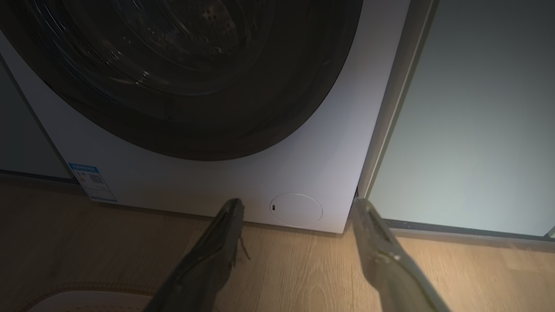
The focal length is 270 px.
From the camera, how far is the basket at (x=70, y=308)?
37.6 cm.
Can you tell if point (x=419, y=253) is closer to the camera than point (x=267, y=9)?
No.
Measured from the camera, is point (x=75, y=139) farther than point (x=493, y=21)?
Yes.
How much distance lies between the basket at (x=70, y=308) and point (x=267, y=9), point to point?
47.8 cm.
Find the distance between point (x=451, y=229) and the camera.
56.8 cm.
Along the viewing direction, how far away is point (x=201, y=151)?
44.3 cm.
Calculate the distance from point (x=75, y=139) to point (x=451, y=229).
78.9 cm.
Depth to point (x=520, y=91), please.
36.2 cm.
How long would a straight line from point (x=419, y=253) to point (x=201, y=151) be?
52.8 cm.
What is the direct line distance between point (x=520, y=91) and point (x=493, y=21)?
11.9 cm.
